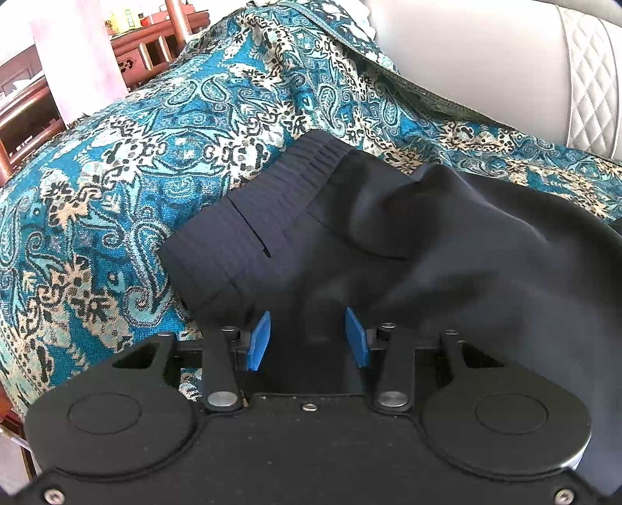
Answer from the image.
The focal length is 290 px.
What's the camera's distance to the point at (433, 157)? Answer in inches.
About 10.1 inches
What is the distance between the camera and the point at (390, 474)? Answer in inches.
About 1.5 inches
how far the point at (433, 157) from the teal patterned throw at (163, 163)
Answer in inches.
About 9.4 inches
